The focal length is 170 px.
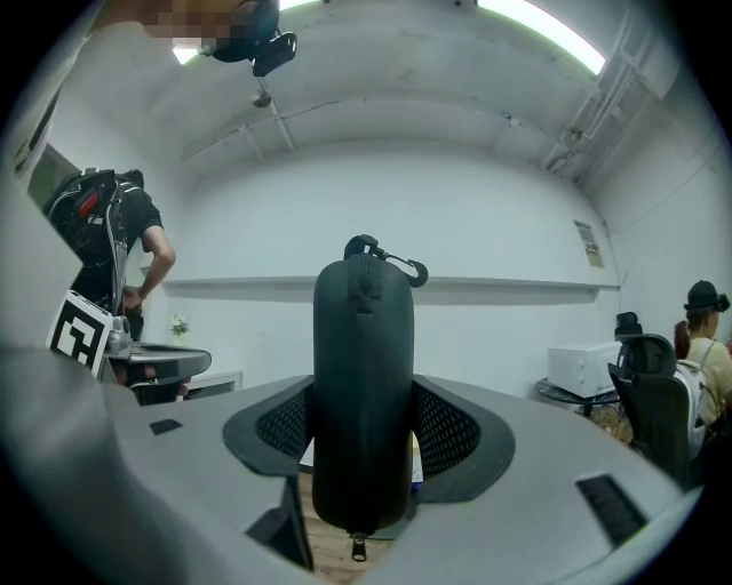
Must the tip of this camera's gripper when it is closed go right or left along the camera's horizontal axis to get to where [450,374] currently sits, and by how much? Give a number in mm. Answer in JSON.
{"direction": "right", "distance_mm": 590}

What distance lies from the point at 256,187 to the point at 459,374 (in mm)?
2555

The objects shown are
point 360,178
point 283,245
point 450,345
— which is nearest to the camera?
point 450,345

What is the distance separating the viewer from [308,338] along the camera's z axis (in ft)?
3.887

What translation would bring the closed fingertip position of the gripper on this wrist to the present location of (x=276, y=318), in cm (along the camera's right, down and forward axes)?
(-68.8, 17.7, 114.2)

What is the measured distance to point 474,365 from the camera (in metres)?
1.059

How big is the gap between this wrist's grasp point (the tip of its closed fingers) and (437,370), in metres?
1.198

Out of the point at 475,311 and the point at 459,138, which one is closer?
the point at 475,311

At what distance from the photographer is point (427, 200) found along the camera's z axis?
4.455 ft

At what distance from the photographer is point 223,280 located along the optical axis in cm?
128.0

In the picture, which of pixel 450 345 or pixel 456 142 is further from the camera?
pixel 456 142

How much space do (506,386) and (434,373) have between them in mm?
612

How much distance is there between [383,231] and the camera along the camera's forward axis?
127.2 cm

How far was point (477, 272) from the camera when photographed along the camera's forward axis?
1143mm

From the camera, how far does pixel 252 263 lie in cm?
126.6

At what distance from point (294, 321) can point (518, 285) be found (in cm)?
184.8

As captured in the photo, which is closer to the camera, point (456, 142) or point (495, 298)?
point (495, 298)

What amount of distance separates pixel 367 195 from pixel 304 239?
2.136 feet

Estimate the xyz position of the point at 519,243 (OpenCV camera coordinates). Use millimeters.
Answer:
(1359, -395, 1204)

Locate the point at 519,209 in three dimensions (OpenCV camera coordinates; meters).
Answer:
(1.562, -0.802, 1.319)

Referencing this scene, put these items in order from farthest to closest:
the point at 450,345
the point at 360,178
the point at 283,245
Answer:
1. the point at 360,178
2. the point at 283,245
3. the point at 450,345

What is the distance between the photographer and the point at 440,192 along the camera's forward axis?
54.52 inches

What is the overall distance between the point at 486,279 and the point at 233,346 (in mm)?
2080

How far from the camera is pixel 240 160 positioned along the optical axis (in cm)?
175.8

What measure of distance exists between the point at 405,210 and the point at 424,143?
118.6cm

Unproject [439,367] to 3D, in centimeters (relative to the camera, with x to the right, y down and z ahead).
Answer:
(50.9, 54.2, 107.5)

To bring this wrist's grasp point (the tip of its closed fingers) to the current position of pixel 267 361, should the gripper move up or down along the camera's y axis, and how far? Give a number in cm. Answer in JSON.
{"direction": "down", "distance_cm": 50.4}
